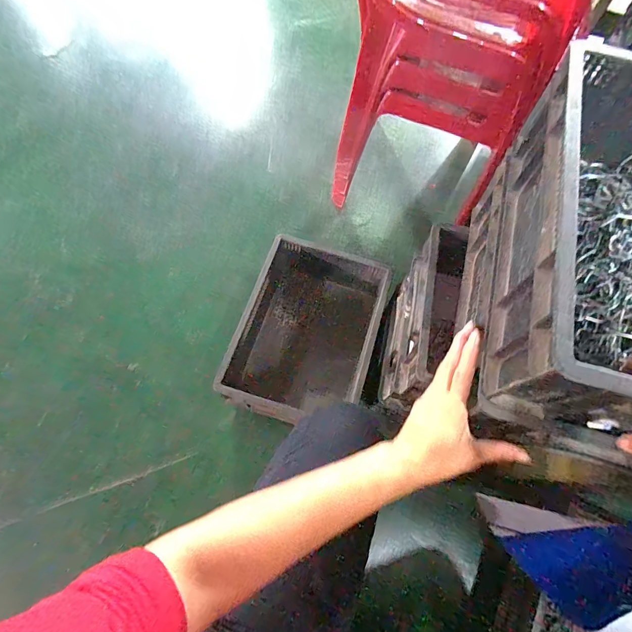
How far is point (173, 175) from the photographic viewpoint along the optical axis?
3.135 feet

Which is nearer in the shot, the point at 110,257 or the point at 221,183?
the point at 110,257

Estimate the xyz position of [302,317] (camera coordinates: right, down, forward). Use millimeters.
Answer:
(-29, 3, 822)

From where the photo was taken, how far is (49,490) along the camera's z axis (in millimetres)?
682

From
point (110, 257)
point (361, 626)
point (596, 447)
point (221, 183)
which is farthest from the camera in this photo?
point (221, 183)

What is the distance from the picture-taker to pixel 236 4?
165.5cm

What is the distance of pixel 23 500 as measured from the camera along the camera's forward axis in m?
0.661

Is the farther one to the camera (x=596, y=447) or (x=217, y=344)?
(x=217, y=344)

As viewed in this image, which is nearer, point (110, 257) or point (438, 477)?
point (438, 477)

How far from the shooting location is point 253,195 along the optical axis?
3.124ft

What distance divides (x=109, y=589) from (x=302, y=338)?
0.606 meters

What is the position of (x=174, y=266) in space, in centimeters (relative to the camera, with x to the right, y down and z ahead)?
(-33.5, -11.6, 89.9)

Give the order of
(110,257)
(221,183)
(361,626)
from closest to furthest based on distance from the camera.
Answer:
(361,626) < (110,257) < (221,183)

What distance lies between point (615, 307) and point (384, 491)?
25.8 cm

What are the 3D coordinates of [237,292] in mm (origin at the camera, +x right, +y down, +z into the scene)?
(-185, -56, 895)

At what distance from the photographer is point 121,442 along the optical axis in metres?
0.743

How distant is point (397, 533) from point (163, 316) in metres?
0.672

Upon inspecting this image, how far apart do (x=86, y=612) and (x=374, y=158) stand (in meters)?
1.065

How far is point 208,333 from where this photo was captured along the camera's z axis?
860 millimetres

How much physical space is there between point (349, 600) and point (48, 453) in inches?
24.60

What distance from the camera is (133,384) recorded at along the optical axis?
0.785 metres

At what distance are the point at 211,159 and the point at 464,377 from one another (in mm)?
921

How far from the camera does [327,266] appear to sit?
0.826m
